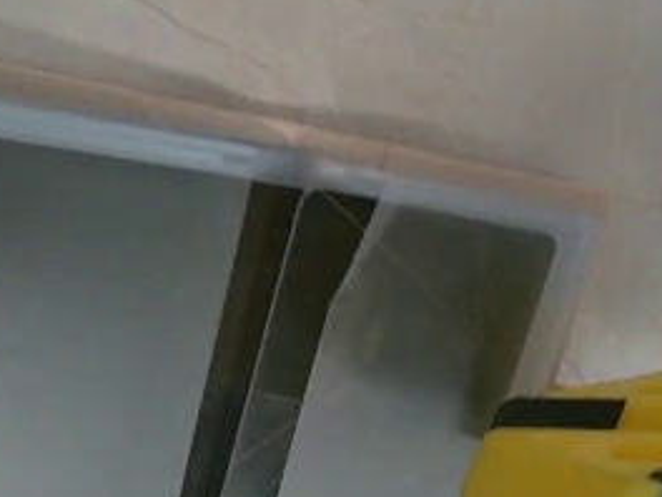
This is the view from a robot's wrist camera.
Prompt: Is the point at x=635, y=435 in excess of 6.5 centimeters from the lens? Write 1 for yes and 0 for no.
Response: 1

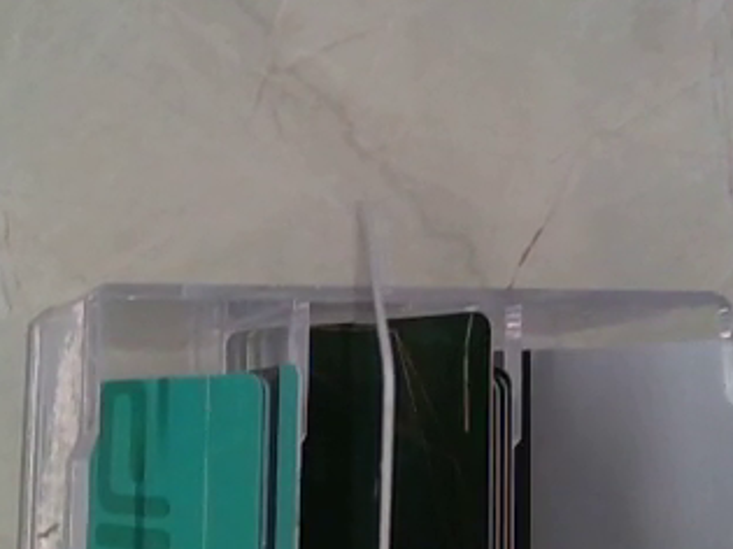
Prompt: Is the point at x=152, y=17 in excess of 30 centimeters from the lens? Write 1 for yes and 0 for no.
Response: 0

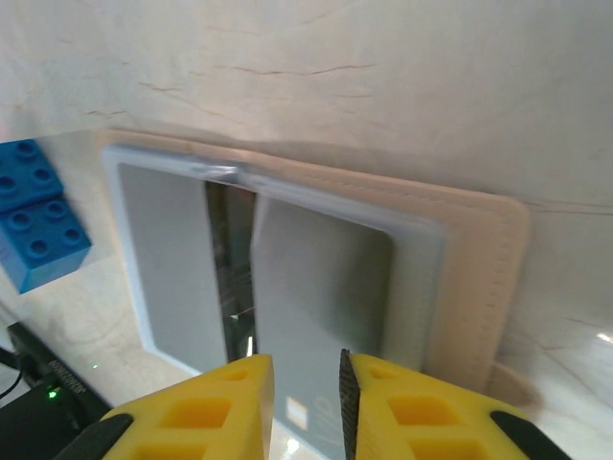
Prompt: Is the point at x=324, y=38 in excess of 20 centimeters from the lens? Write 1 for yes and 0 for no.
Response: 0

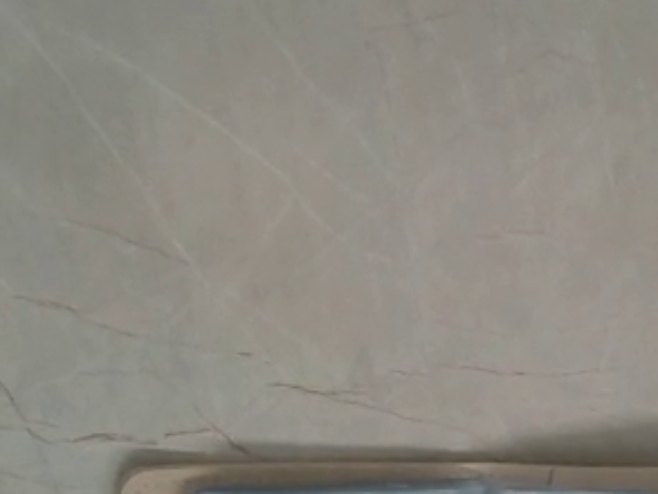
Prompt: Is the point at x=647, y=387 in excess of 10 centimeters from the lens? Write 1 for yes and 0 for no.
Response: 1

